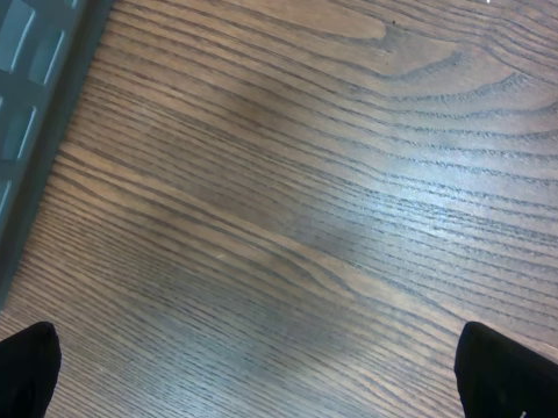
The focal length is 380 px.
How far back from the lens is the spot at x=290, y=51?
20.4 cm
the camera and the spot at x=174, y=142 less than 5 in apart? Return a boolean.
false
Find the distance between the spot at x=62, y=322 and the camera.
21.8 cm
